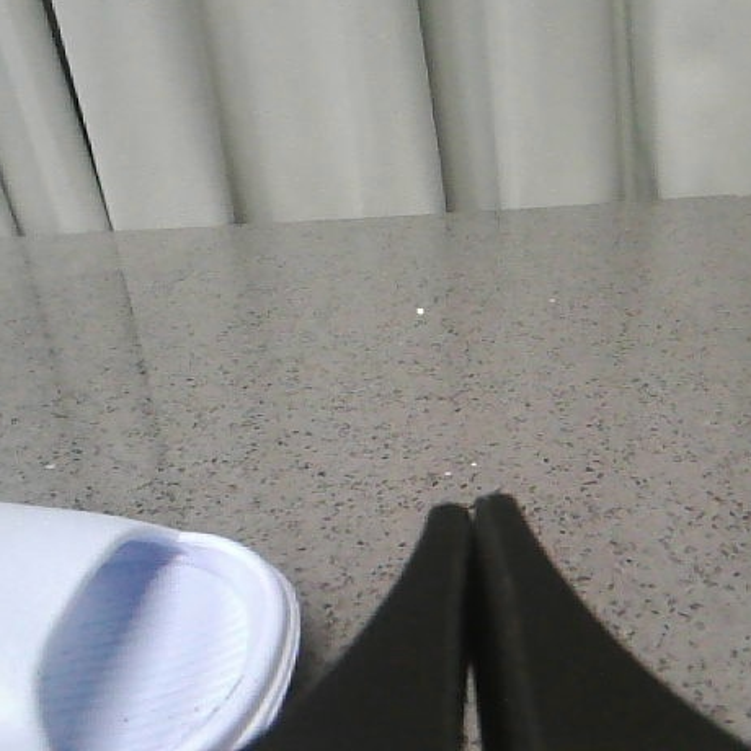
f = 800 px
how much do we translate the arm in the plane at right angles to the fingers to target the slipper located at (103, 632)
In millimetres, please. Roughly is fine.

left: 93 millimeters, down: 69 millimeters

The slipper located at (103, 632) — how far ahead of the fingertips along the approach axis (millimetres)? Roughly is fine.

around 68 millimeters

